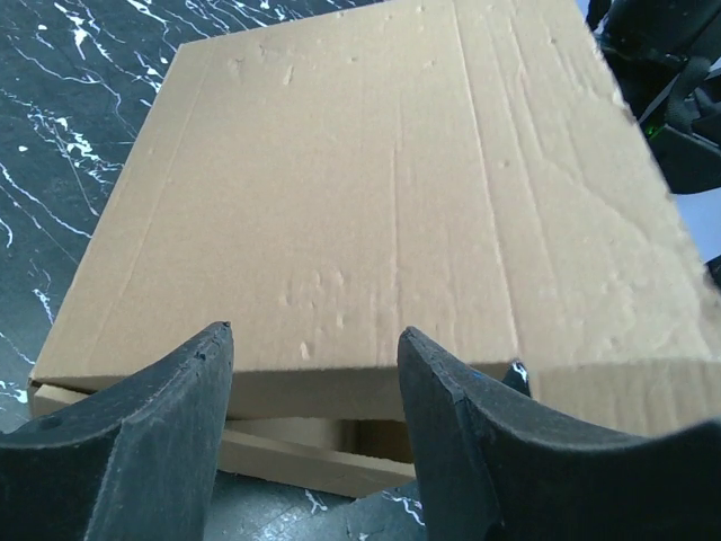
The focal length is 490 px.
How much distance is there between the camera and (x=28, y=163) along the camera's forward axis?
0.944 ft

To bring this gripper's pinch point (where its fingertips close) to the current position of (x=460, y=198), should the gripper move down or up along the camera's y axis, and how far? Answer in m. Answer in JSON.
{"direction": "up", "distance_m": 0.048}

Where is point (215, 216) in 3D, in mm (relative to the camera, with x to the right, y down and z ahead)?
(-67, -25, 219)

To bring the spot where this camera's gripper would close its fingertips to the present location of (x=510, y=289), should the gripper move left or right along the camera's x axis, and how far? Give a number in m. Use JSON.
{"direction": "right", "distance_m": 0.066}

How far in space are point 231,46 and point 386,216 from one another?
0.19 m

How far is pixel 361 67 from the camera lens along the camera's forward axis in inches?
10.85

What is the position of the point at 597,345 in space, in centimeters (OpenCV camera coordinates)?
(7.3, 2.3, 15.6)

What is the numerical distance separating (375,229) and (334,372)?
6.3 centimetres

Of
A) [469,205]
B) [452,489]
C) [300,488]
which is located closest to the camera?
[452,489]

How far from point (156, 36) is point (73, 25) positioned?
66 millimetres

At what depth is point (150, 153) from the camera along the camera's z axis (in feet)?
0.84

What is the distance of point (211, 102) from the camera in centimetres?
27.9

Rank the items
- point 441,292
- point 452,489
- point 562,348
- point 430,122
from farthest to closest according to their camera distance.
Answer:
point 430,122 → point 441,292 → point 562,348 → point 452,489

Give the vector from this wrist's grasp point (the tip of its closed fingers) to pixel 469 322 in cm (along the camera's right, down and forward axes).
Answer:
(5.1, -0.2, 1.8)

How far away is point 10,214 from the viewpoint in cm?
26.6

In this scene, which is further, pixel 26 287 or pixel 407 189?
pixel 26 287

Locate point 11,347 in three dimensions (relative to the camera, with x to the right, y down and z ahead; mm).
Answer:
(-178, 39, 232)

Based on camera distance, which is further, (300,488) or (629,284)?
(300,488)

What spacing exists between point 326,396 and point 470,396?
0.312 ft

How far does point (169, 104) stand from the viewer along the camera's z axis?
285 mm

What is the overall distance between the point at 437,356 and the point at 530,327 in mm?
61

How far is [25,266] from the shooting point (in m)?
0.26

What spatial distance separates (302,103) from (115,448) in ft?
0.76

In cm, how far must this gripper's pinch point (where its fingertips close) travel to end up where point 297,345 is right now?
2.6

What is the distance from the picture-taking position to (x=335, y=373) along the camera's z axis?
0.17m

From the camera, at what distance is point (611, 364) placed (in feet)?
0.50
